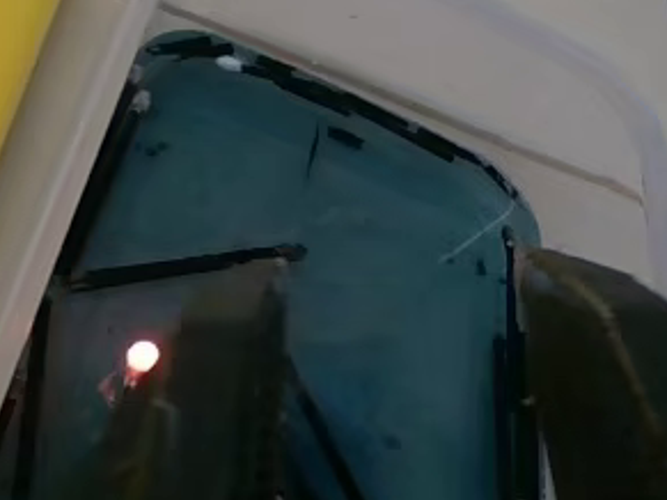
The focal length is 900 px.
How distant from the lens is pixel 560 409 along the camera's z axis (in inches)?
3.51

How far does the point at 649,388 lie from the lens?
70 millimetres

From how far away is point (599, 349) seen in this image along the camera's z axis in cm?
7.7

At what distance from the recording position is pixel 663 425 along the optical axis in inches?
2.63

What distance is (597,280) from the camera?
3.41 inches

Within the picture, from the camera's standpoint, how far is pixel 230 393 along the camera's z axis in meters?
0.071

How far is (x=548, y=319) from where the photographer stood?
90mm

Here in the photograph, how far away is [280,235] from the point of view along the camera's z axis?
21.3 cm
